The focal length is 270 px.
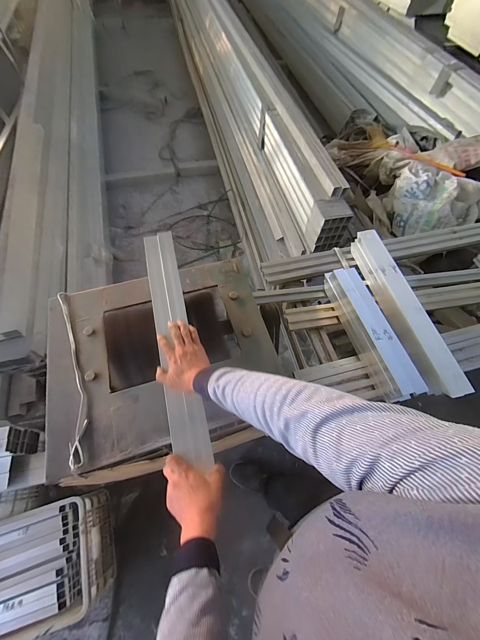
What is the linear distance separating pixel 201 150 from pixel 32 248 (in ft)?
5.258

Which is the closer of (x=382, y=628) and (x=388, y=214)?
(x=382, y=628)

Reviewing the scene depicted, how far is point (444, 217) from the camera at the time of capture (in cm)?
151.5

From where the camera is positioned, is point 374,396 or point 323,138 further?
point 323,138

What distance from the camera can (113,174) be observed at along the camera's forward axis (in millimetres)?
2013

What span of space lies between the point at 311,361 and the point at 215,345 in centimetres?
84.8

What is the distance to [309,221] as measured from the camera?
1440 millimetres

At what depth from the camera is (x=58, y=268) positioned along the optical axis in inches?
51.23

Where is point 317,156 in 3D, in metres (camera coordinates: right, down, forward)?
(0.405, -0.860, 1.400)

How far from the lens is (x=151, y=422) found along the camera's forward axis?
62.8cm

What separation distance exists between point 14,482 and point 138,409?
0.670 m

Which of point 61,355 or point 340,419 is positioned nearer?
point 340,419

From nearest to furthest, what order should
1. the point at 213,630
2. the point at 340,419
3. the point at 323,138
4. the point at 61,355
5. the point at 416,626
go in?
the point at 416,626
the point at 340,419
the point at 213,630
the point at 61,355
the point at 323,138

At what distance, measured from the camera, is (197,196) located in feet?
6.621

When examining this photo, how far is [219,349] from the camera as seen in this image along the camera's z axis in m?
0.747

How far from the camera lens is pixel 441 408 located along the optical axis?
1.359 metres

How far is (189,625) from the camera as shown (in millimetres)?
337

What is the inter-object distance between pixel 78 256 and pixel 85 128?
47.99 inches

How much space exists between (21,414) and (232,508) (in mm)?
1050

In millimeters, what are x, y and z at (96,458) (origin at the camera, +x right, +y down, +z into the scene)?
(-321, 312, 599)

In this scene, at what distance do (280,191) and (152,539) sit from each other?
1.902 meters

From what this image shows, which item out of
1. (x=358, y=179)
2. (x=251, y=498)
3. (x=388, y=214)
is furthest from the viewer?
(x=358, y=179)

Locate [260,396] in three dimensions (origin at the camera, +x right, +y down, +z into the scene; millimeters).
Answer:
(33, 123, 431)
